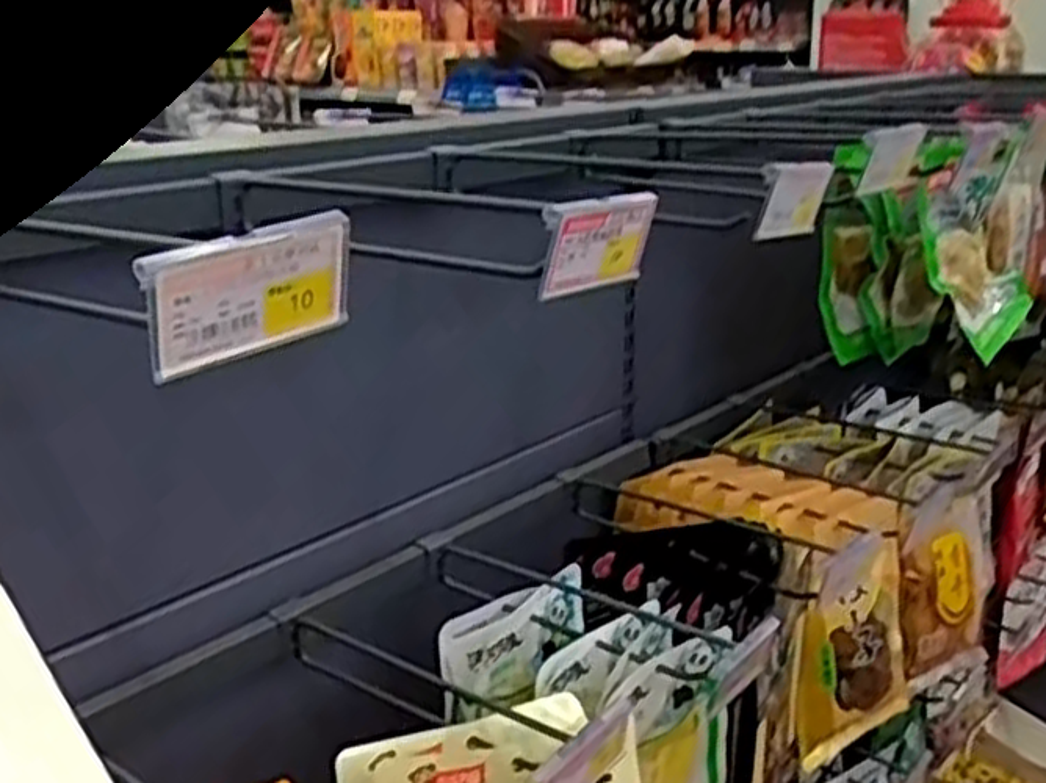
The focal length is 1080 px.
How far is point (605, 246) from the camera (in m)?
0.513
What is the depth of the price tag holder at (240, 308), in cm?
38.2
